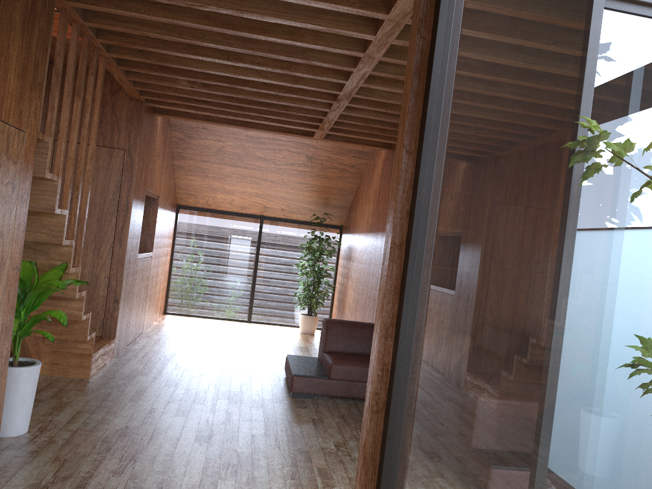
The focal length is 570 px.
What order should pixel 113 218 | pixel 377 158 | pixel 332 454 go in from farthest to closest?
pixel 377 158, pixel 113 218, pixel 332 454

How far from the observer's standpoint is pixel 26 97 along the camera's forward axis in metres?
2.62

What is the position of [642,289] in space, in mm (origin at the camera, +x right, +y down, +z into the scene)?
(469, 67, 840)

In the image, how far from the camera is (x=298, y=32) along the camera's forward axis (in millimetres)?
3126

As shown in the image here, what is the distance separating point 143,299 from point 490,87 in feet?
18.1

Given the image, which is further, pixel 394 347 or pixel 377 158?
pixel 377 158

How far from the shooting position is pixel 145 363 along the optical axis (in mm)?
5058

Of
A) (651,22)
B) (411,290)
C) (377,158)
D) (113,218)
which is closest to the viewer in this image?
(651,22)

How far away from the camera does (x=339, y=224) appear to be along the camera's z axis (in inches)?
331

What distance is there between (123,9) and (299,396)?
2983 millimetres

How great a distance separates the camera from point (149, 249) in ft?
21.5

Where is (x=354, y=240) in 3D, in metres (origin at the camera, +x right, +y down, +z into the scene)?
(0.37, -0.05, 7.31)

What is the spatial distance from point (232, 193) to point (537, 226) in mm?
6920

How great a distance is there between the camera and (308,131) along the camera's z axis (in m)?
5.79

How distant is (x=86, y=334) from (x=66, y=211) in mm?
1174

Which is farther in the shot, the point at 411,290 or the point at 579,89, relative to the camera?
the point at 411,290

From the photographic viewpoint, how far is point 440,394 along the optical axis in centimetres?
161

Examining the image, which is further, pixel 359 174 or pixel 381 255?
pixel 359 174

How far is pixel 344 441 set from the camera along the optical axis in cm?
362

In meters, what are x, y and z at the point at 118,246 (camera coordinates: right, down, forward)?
(-1.85, 0.02, 5.13)

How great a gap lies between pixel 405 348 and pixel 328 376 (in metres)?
2.67

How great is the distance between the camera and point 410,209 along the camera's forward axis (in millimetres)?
2052

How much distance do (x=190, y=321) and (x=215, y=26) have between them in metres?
5.28
